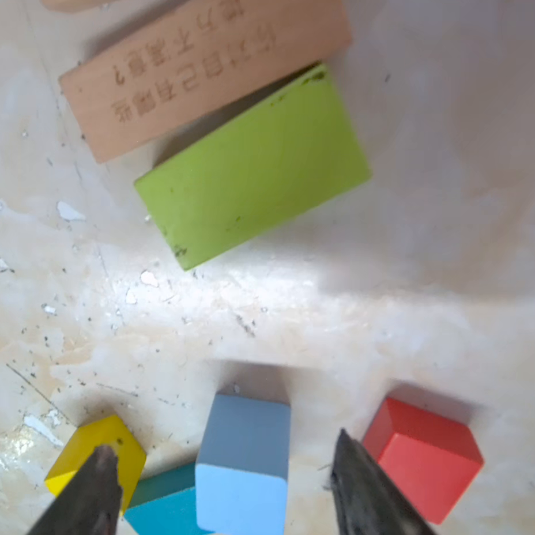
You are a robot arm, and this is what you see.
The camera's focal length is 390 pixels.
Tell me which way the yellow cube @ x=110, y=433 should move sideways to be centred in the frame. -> right
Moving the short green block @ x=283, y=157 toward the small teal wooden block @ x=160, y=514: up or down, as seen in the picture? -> down
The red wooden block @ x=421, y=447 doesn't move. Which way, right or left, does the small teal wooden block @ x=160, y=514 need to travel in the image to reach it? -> right
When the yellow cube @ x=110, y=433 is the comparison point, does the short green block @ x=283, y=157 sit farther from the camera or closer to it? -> closer
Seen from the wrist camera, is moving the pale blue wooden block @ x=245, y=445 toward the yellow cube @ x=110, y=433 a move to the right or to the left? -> left
